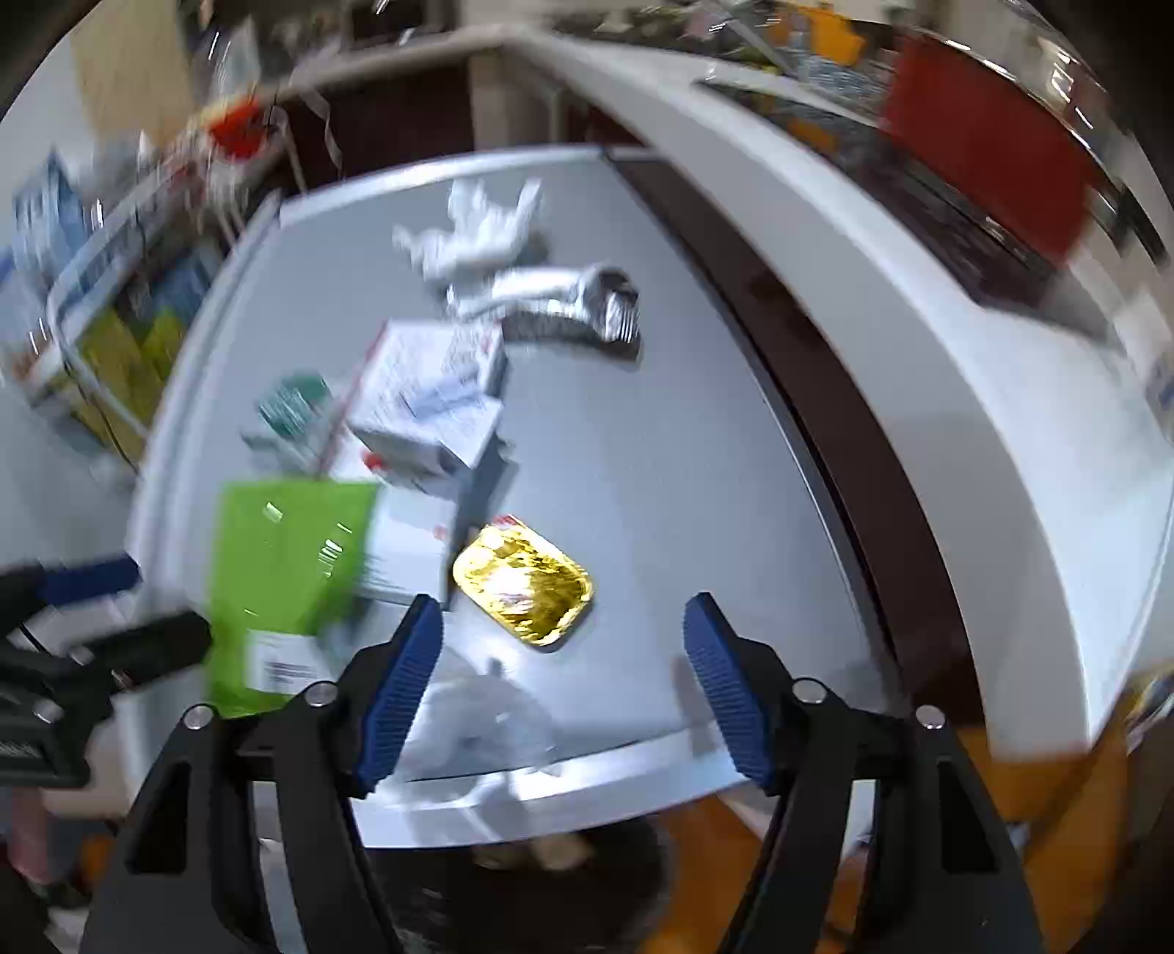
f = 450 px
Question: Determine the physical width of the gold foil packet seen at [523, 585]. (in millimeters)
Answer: 51 mm.

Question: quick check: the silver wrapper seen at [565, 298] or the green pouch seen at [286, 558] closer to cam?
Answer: The green pouch.

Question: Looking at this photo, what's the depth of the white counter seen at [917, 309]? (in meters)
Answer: 0.099 m.

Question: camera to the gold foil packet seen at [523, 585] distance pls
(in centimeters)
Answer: 16.8 cm.

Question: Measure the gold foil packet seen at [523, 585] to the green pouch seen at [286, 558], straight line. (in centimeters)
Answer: 9.9 cm.

